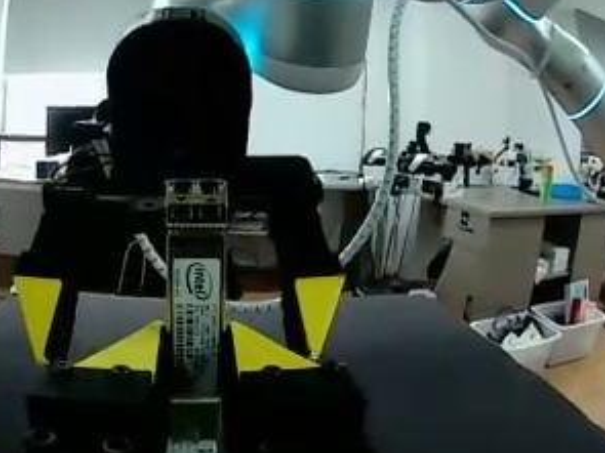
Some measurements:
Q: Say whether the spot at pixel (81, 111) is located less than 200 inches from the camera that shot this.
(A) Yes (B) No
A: (A)
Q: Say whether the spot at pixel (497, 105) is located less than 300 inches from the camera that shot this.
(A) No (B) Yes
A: (B)
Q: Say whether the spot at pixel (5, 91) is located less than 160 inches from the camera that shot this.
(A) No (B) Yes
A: (B)
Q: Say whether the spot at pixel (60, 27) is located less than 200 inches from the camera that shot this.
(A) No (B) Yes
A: (B)
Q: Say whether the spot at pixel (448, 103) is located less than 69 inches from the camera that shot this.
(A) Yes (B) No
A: (B)
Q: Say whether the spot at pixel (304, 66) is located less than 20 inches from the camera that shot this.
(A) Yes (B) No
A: (A)
